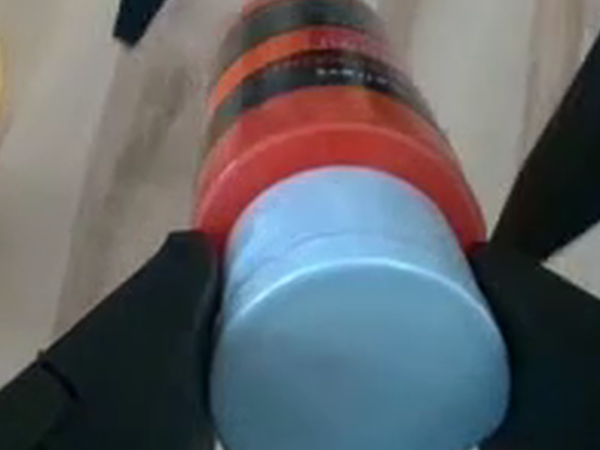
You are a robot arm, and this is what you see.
Which has the larger distance to the camera, the silver-grey cap at x=335, y=206 or the spot at pixel x=463, y=53? -> The spot at pixel x=463, y=53
What depth does the camera see the spot at pixel x=573, y=35 at in inches? -> 18.5 in
How far would I have to move to get from the silver-grey cap at x=335, y=206 to the spot at pixel x=108, y=234 in a straight line in inches? -> 11.8 in
Estimate depth: the spot at pixel x=472, y=362. (Unit: inches) -> 3.5 in
Estimate how far from the lens the spot at pixel x=108, y=234 is. (Unit: inches) -> 15.1 in
the camera and the spot at pixel x=188, y=270 more than 9 in apart? -> Nope
Order the spot at pixel x=387, y=414 and the spot at pixel x=546, y=249 by distance to the camera: which is closest? -> The spot at pixel x=387, y=414
